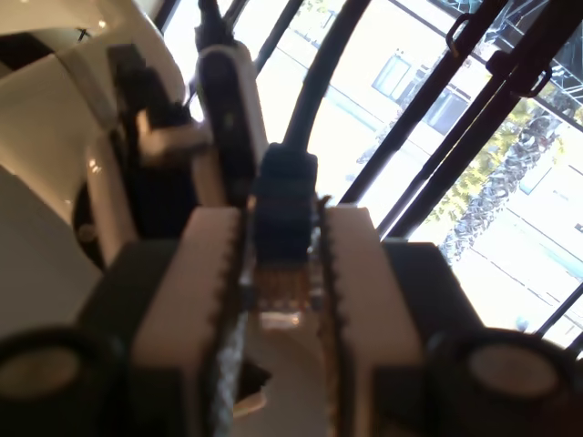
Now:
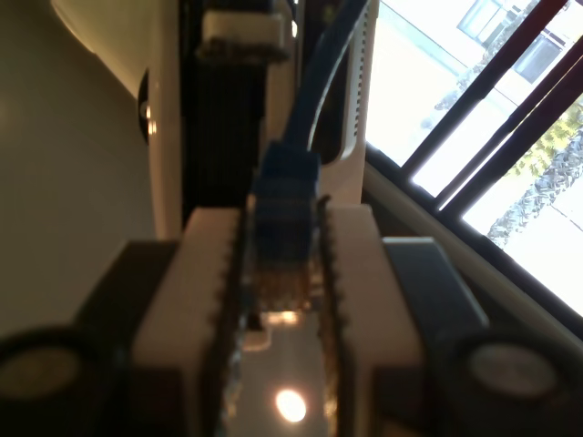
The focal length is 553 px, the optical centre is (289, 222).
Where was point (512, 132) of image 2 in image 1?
[428, 179]
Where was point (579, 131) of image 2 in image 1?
[490, 177]
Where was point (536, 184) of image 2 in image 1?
[456, 229]
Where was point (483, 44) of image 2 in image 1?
[396, 101]
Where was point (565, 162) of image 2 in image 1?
[480, 207]
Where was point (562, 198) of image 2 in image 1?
[480, 241]
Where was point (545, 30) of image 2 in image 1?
[450, 85]
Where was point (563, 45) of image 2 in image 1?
[469, 99]
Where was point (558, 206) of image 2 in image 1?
[478, 249]
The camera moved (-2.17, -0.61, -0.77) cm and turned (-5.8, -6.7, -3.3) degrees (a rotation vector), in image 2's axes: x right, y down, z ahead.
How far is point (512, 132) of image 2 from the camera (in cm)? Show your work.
Match in image 1: (428, 179)
Lens distortion: small
Without the rotation = (428, 179) rotated by (5.8, 6.7, 3.3) degrees = (506, 130)
Disparity in x = 506 - 512 = -6 px, too small to triangulate
Estimated depth: about 208.1 cm
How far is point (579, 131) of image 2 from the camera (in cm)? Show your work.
Match in image 1: (490, 177)
Lens distortion: small
Without the rotation = (490, 177) rotated by (5.8, 6.7, 3.3) degrees = (574, 131)
Disparity in x = 574 - 579 = -5 px, too small to triangulate
Estimated depth: about 224.4 cm
